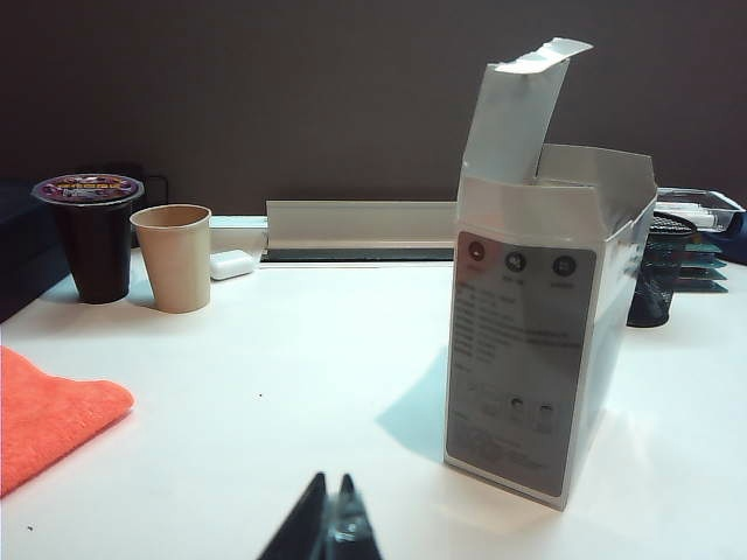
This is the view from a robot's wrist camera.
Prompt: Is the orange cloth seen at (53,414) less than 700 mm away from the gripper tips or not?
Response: yes

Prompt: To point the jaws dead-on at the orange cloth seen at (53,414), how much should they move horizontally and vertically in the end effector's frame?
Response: left 219 mm; down 178 mm

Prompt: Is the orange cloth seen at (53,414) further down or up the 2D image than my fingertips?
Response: up

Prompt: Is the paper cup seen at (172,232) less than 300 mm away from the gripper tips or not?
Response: no

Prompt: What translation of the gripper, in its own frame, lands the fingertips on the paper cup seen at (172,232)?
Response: left 189 mm; down 118 mm; forward 382 mm

